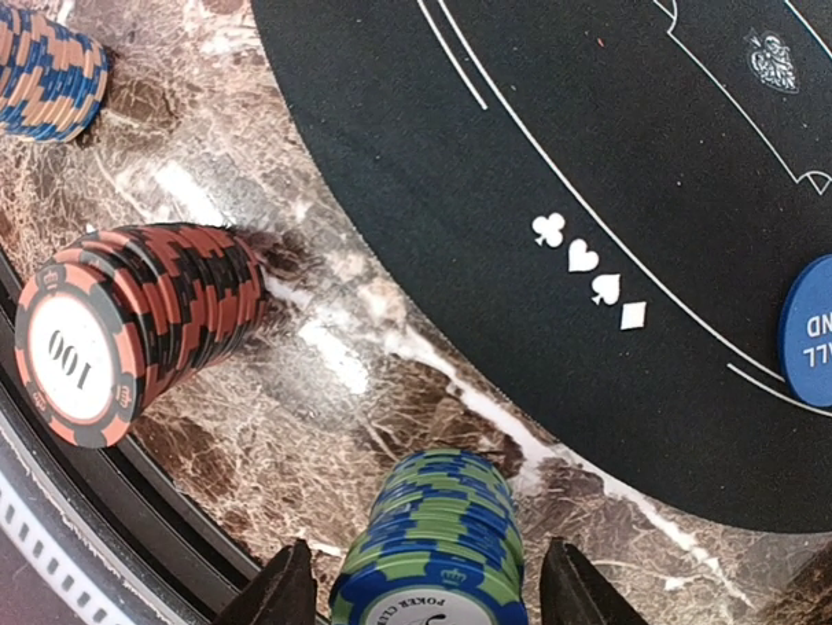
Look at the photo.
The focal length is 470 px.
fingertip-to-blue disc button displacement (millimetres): 124 to the right, 38 up, 36 forward
